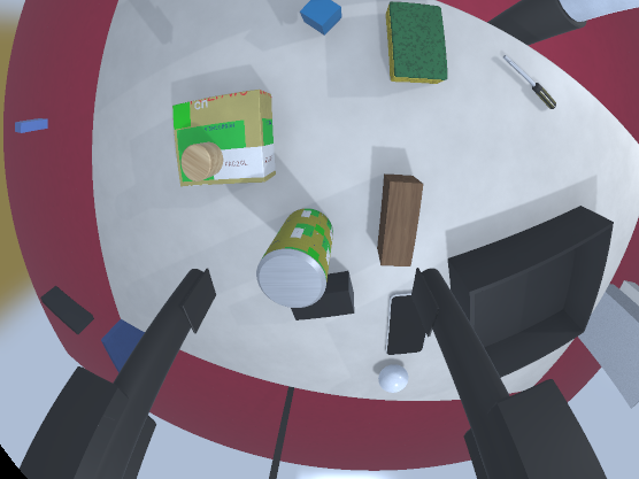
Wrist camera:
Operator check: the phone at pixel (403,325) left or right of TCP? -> Going by the photo, right.
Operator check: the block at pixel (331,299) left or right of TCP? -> Going by the photo, right.
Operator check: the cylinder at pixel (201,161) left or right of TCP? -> Going by the photo, left.
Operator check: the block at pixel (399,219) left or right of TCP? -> Going by the photo, right.
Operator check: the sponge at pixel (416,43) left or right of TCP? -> Going by the photo, right.
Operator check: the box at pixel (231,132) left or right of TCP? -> Going by the photo, left.
